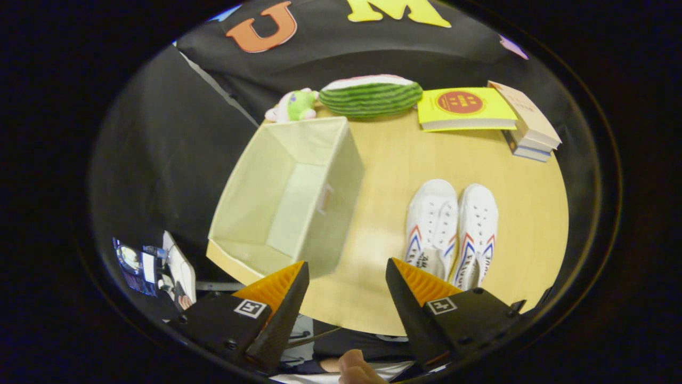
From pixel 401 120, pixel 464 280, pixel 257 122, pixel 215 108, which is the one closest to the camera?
pixel 464 280

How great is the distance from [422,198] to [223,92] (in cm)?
108.2

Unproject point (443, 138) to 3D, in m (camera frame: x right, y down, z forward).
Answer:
(0.250, -0.165, 0.366)

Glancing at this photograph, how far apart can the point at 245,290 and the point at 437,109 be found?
52.5cm

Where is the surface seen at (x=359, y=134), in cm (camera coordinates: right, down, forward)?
(3.8, -18.8, 44.5)

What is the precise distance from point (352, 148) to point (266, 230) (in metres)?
0.302

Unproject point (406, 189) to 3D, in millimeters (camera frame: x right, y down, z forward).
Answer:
(129, -12, 350)

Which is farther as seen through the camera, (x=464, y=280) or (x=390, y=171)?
(x=390, y=171)

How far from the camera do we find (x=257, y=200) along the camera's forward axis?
0.348m

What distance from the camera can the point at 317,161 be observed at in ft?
1.351

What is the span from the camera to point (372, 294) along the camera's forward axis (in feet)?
0.929

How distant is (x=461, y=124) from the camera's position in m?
0.312

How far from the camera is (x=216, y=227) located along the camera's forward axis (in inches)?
9.84

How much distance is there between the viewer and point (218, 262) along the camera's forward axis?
392 mm

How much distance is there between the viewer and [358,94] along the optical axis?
35.1 cm

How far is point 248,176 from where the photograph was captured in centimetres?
31.2

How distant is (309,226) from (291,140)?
0.788 feet

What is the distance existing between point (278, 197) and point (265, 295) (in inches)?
14.13

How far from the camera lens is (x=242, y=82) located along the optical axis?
21.61 inches

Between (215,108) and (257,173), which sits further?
(215,108)

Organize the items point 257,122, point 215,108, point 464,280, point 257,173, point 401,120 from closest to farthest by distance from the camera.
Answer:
point 464,280 → point 257,173 → point 401,120 → point 215,108 → point 257,122

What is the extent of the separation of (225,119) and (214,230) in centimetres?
82.3
